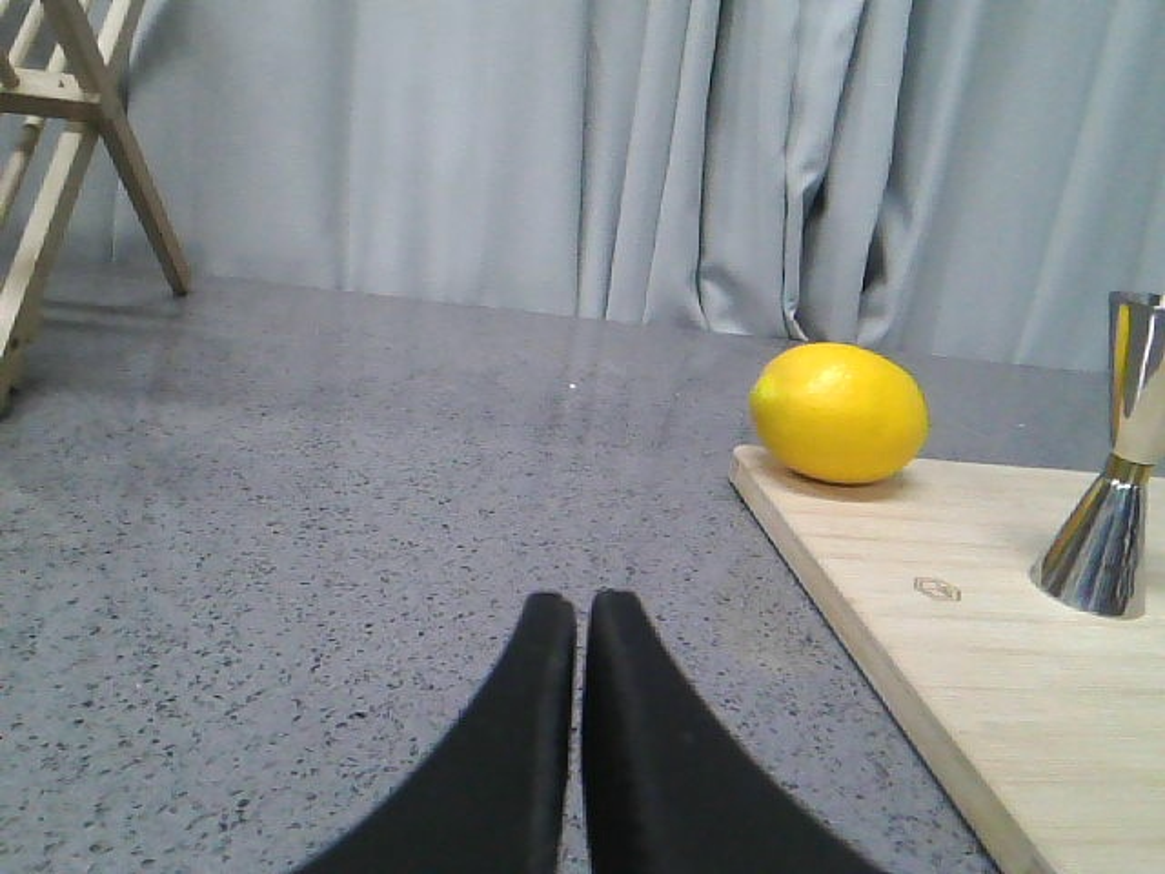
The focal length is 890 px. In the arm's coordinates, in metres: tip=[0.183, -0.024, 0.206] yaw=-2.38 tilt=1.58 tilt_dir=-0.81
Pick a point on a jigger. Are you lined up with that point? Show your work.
Jigger: pixel (1111, 512)
Where the gripper would land, going straight down: below the picture
Error right in the picture ≈ 0.210 m
Error up in the picture ≈ 0.201 m
Picture right, in the arm's axes = (cos(yaw), sin(yaw)) = (cos(-2.38), sin(-2.38)) = (-0.724, -0.690)
Picture up, in the arm's axes = (-sin(yaw), cos(yaw)) = (0.690, -0.724)
Move = error right × picture right + error up × picture up = 0.210 × (-0.724, -0.690) + 0.201 × (0.690, -0.724) = (-0.013, -0.290) m
New position = tip + move = (0.183, -0.024) + (-0.013, -0.290) = (0.170, -0.314) m
Distance to move = √((-0.013)² + (-0.290)²) = 0.290 m
Lined up (within 0.02 m)? 0.290 ≥ 0.02, so no
